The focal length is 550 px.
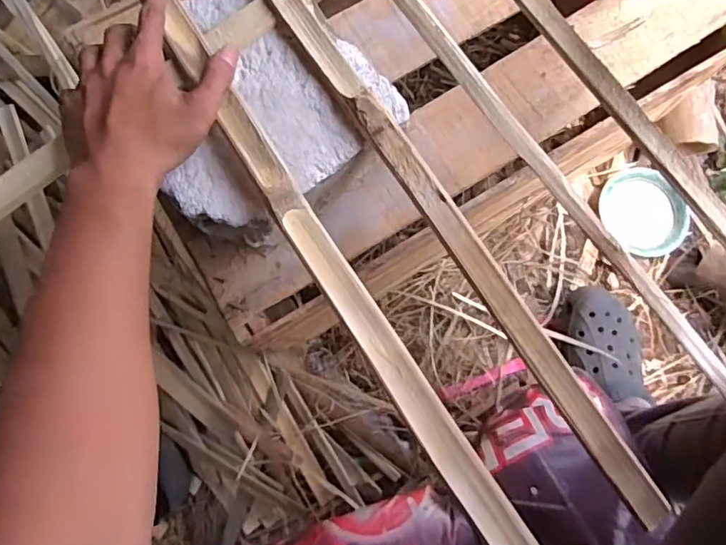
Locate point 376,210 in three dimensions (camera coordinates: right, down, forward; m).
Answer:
(0.013, -0.060, 0.506)

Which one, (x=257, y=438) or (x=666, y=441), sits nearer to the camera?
(x=666, y=441)

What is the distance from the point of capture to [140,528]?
0.916 ft

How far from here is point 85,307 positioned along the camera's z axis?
0.298 meters

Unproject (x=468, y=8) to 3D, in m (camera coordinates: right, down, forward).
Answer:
(0.106, -0.265, 0.520)

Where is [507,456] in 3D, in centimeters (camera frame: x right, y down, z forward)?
(14.1, 17.3, 55.8)

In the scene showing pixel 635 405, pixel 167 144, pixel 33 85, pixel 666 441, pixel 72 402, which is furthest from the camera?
pixel 33 85

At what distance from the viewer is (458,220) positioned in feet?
1.328

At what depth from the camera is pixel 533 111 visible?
508 millimetres

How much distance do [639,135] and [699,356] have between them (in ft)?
0.564

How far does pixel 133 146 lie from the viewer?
0.364m

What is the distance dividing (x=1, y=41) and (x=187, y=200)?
638mm

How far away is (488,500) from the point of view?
356 millimetres

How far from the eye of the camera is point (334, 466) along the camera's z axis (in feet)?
2.506

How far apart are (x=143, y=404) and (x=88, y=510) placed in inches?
2.25

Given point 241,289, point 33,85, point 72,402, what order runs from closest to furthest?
point 72,402, point 241,289, point 33,85

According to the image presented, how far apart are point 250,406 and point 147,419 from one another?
0.479 meters

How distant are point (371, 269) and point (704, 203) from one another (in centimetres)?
27.7

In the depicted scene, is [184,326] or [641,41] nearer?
[641,41]

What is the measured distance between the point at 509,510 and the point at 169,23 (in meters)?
0.416

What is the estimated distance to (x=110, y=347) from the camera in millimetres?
301

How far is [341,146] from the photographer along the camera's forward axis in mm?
421

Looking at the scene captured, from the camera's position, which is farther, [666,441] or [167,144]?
[666,441]
